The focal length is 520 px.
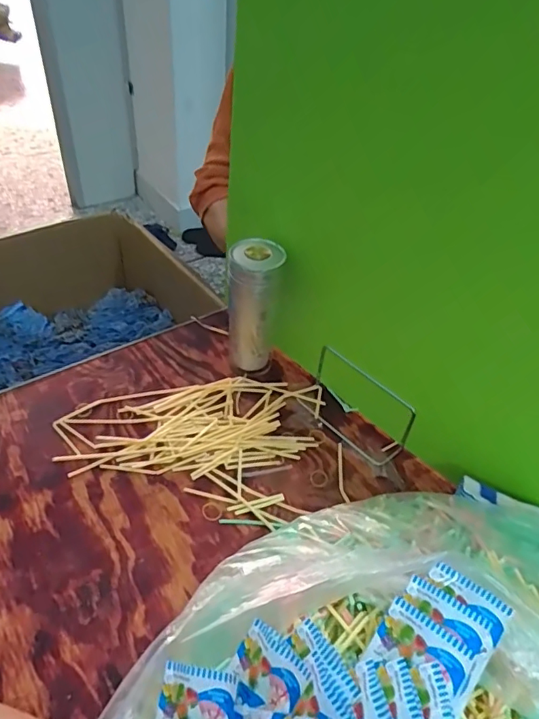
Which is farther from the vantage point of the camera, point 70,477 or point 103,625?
point 70,477

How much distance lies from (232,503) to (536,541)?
31.1 centimetres

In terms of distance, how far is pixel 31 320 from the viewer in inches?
46.67

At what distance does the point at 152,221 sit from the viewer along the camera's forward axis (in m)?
2.180

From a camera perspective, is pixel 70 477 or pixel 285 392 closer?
pixel 70 477

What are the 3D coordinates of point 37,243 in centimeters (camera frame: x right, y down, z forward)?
(-52.2, -26.1, 116.9)

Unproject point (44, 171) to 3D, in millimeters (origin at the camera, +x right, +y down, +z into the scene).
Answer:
(-1123, -937, 2588)

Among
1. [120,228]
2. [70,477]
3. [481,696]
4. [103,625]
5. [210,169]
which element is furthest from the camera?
[120,228]

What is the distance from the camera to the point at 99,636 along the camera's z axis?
0.489m

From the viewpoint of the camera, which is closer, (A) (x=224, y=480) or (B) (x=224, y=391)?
(A) (x=224, y=480)

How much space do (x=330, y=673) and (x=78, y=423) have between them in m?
0.435

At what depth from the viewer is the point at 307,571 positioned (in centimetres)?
43.6

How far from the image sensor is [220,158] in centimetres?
89.8

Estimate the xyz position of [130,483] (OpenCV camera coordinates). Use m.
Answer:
(-0.164, 0.146, 0.611)

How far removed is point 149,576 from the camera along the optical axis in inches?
21.00

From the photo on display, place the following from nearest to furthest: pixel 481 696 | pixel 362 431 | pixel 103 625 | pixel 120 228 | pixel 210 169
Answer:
pixel 481 696 → pixel 103 625 → pixel 362 431 → pixel 210 169 → pixel 120 228

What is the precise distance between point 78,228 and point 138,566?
862 millimetres

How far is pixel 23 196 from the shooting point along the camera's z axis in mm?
2524

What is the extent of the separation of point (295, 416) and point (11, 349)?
765 mm

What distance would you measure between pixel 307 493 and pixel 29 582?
12.12 inches

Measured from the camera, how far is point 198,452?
0.637 metres

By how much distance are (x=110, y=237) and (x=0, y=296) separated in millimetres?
302

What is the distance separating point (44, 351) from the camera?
115.5cm
